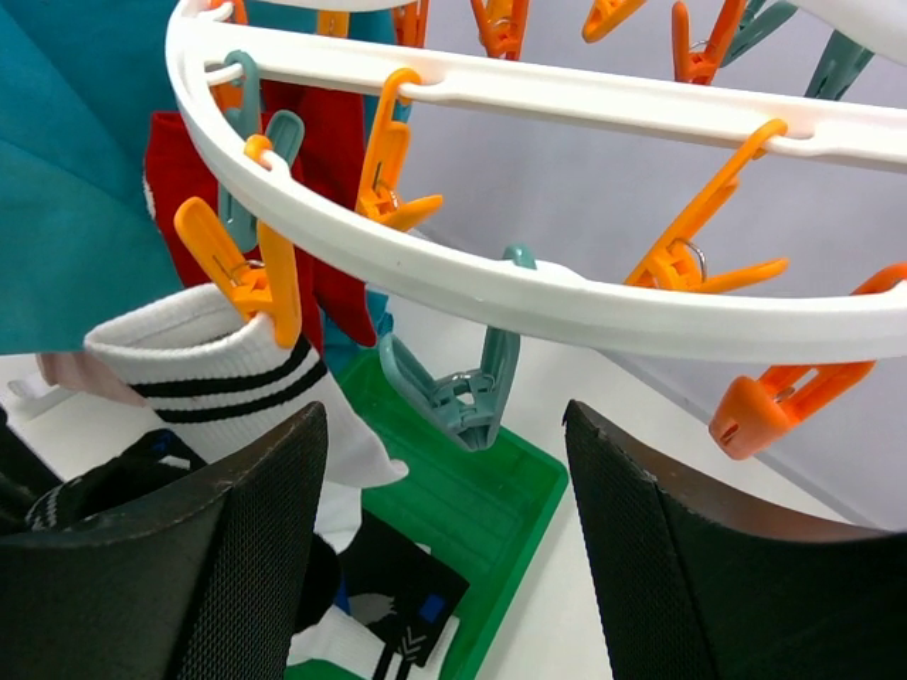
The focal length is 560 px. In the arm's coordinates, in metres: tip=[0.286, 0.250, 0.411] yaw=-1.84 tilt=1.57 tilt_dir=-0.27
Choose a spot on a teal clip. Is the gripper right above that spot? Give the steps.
Teal clip: at (471, 421)
Going straight down, the gripper lands at: (444, 418)
Error right in the image ≈ 0.007 m
Error up in the image ≈ 0.000 m
Image right, in the arm's axes = (cos(yaw), sin(yaw)) = (cos(-1.84), sin(-1.84)) = (-0.266, -0.964)
Image up, in the arm's axes = (-sin(yaw), cos(yaw)) = (0.964, -0.266)
Move = error right · image right + error up · image up = 0.007 · (-0.266, -0.964) + 0.000 · (0.964, -0.266) = (-0.002, -0.007) m
Target = tip + move = (0.286, 0.250) + (-0.002, -0.007) = (0.284, 0.243) m
Distance to move = √((-0.002)² + (-0.007)²) = 0.007 m
Lined up (within 0.02 m)? 0.007 < 0.02, so yes
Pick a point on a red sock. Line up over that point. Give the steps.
Red sock: at (177, 176)
Going straight down, the gripper lands at: (444, 418)
Error right in the image ≈ -0.122 m
Error up in the image ≈ 0.155 m
Image right, in the arm's axes = (cos(yaw), sin(yaw)) = (cos(-1.84), sin(-1.84)) = (-0.266, -0.964)
Image up, in the arm's axes = (-sin(yaw), cos(yaw)) = (0.964, -0.266)
Move = error right · image right + error up · image up = -0.122 · (-0.266, -0.964) + 0.155 · (0.964, -0.266) = (0.182, 0.076) m
Target = tip + move = (0.286, 0.250) + (0.182, 0.076) = (0.468, 0.326) m
Distance to move = √(0.182² + 0.076²) = 0.197 m
Lined up before the move (within 0.02 m)? 0.197 ≥ 0.02, so no
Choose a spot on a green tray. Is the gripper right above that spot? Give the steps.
Green tray: at (479, 509)
Going straight down, the gripper lands at: (444, 418)
Error right in the image ≈ 0.119 m
Error up in the image ≈ 0.156 m, ignoring height (the point only appears below the landing spot because of the viewpoint)
Image right, in the arm's axes = (cos(yaw), sin(yaw)) = (cos(-1.84), sin(-1.84)) = (-0.266, -0.964)
Image up, in the arm's axes = (-sin(yaw), cos(yaw)) = (0.964, -0.266)
Move = error right · image right + error up · image up = 0.119 · (-0.266, -0.964) + 0.156 · (0.964, -0.266) = (0.119, -0.156) m
Target = tip + move = (0.286, 0.250) + (0.119, -0.156) = (0.405, 0.094) m
Distance to move = √(0.119² + (-0.156)²) = 0.196 m
Lined up (within 0.02 m)? 0.196 ≥ 0.02, so no
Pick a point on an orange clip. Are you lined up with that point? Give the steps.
Orange clip: at (669, 268)
Going straight down, the gripper lands at: (444, 418)
Error right in the image ≈ 0.067 m
Error up in the image ≈ 0.047 m
Image right, in the arm's axes = (cos(yaw), sin(yaw)) = (cos(-1.84), sin(-1.84)) = (-0.266, -0.964)
Image up, in the arm's axes = (-sin(yaw), cos(yaw)) = (0.964, -0.266)
Move = error right · image right + error up · image up = 0.067 · (-0.266, -0.964) + 0.047 · (0.964, -0.266) = (0.027, -0.077) m
Target = tip + move = (0.286, 0.250) + (0.027, -0.077) = (0.313, 0.173) m
Distance to move = √(0.027² + (-0.077)²) = 0.082 m
Lined up (within 0.02 m)? 0.082 ≥ 0.02, so no
